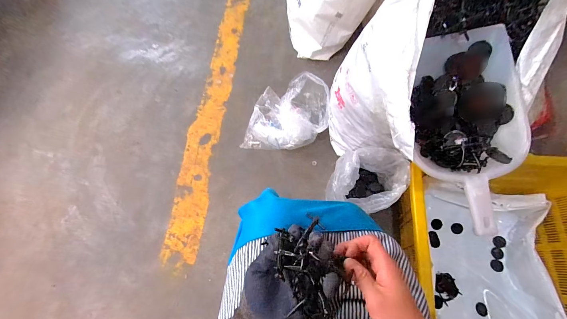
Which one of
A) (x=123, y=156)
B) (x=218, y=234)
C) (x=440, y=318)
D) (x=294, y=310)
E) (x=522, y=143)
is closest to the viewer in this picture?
(x=294, y=310)

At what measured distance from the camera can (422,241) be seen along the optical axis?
0.588 m

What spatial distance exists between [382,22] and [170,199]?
3.005 ft

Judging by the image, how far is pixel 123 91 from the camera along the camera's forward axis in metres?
1.203

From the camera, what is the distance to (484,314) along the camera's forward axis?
0.763m

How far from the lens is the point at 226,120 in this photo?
1.117 metres

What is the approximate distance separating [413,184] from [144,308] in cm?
92.5

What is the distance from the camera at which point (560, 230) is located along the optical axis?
715mm

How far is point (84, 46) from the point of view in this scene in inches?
52.08

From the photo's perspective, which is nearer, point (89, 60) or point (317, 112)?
point (317, 112)

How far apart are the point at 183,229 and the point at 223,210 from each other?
15.7 centimetres

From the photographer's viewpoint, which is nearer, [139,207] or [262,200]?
[262,200]

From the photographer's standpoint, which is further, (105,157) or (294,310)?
(105,157)

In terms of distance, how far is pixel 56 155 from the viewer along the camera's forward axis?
1129mm

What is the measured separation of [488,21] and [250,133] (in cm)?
76.3

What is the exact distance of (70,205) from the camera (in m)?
1.008

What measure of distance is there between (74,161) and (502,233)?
1.650 metres

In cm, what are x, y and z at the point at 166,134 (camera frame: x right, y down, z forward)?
(-50.8, -10.6, 111.0)

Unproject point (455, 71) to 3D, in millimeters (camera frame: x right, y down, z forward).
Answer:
(306, -157, 456)

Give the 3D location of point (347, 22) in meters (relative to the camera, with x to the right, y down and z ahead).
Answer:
(0.247, -0.532, 0.994)

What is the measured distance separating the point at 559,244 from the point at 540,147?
0.362 meters

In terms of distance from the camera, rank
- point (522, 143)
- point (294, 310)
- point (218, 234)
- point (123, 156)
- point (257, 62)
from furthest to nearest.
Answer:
1. point (257, 62)
2. point (123, 156)
3. point (218, 234)
4. point (522, 143)
5. point (294, 310)

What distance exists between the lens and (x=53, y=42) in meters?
1.314
